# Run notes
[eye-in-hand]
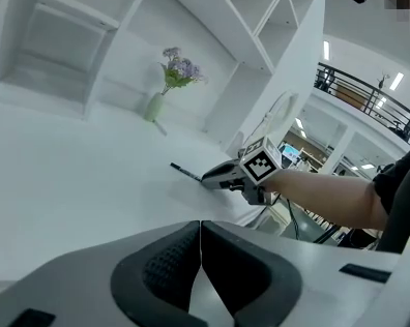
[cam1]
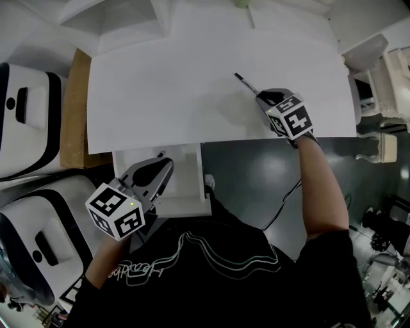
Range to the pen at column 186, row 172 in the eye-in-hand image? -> 44cm
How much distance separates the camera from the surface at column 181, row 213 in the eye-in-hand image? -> 30cm
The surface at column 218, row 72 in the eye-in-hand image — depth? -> 84cm
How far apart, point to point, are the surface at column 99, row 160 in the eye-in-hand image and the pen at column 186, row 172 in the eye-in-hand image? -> 23cm
